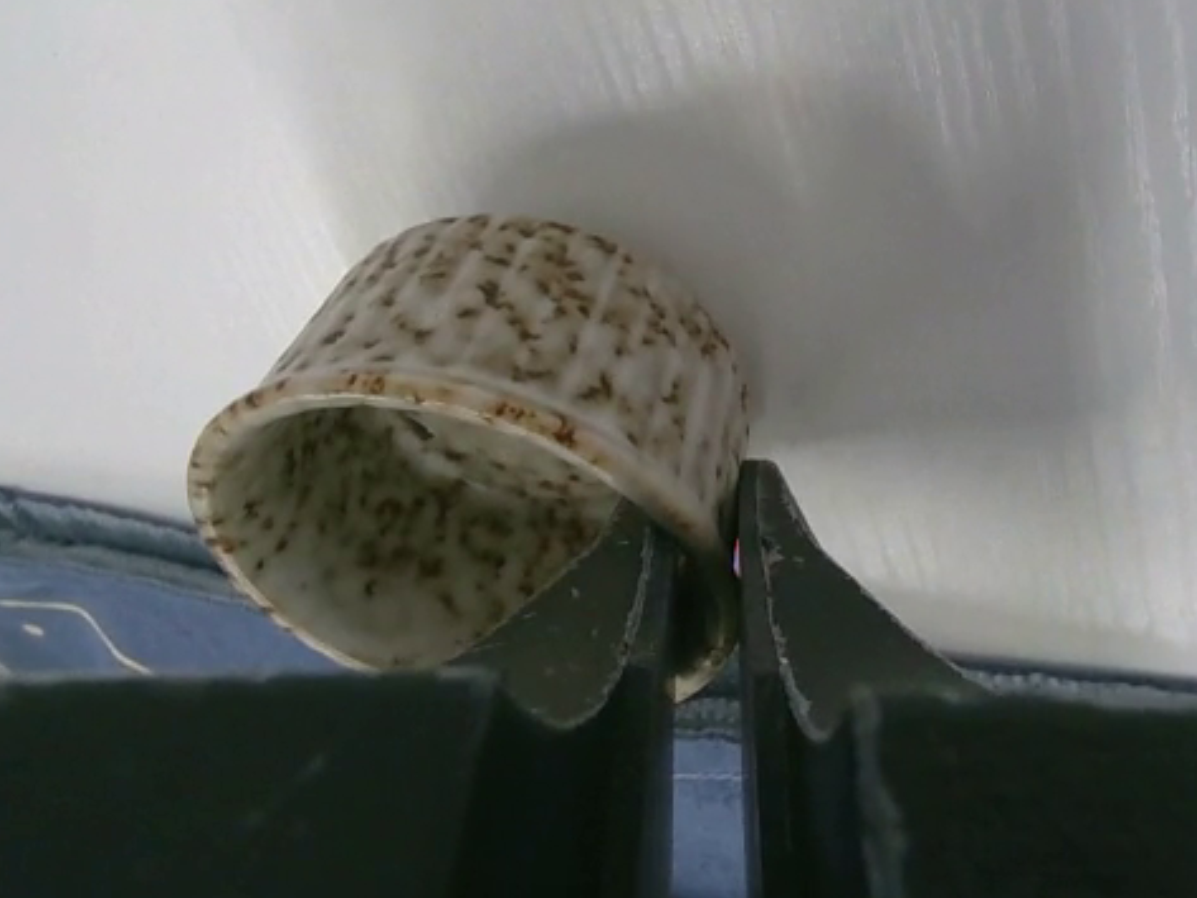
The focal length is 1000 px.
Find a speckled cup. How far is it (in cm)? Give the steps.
Position in the image: (499, 362)
Edges: (210, 421), (737, 469)
Size in pixels = √((737 − 210)² + (469 − 421)²) = 529 px
Real size ≈ 6.4 cm
Distance from the camera = focal length × real size / size in pixels = 1000 × 6.4 / 529 = 12.1 cm
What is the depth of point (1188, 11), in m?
0.100
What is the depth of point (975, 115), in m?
0.114
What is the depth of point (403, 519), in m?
0.155
